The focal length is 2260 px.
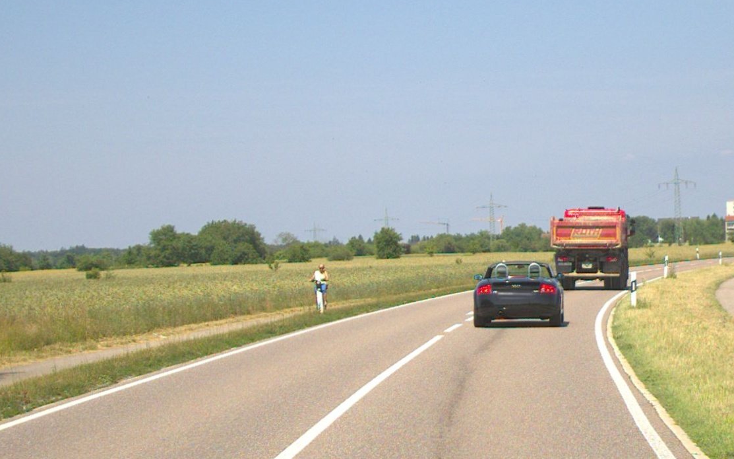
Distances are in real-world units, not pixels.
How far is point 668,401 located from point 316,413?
3.87 m

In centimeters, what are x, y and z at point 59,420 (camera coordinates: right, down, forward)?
(-282, 174, 2085)

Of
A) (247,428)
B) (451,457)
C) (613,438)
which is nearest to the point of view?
(451,457)

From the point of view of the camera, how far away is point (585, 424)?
19837 millimetres

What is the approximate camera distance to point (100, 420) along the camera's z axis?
21010mm

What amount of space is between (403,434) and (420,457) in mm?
2209

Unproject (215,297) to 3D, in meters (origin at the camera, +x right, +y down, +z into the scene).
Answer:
(-4.71, 2.11, 70.86)

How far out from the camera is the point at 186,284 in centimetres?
7157

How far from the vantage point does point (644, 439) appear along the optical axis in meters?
18.5

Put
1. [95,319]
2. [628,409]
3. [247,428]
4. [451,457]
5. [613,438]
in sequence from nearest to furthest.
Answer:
[451,457] → [613,438] → [247,428] → [628,409] → [95,319]

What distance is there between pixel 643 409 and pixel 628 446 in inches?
158

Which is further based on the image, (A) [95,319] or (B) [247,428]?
(A) [95,319]

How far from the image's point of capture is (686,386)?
24.3m

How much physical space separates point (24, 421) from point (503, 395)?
17.2ft

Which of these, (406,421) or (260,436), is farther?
(406,421)

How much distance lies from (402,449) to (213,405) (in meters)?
5.54

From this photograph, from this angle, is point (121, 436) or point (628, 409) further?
point (628, 409)

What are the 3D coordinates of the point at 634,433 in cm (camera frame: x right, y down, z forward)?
(226, 171, 1901)

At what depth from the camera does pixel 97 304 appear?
56.7 m

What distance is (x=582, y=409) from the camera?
71.1ft

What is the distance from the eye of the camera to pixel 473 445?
17.9 meters

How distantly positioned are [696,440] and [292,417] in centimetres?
422

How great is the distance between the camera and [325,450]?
1764 cm
